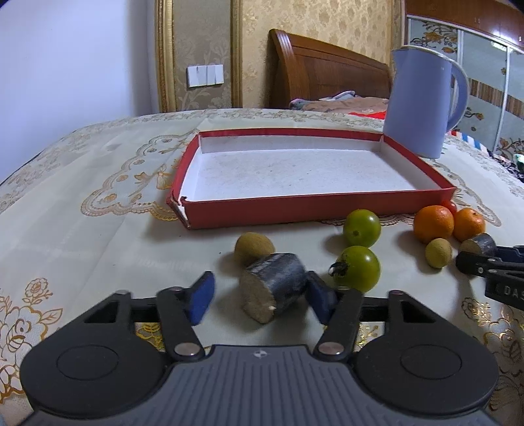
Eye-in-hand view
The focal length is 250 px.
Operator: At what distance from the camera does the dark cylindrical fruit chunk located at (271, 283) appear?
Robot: Approximately 12.6 cm.
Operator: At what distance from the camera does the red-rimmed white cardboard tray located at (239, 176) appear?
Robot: Approximately 30.0 cm.
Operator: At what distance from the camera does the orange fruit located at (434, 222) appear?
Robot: Approximately 18.2 cm.
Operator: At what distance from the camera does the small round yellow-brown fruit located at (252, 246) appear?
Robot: Approximately 17.0 cm.
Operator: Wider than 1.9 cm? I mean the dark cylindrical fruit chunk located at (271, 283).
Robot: Yes.
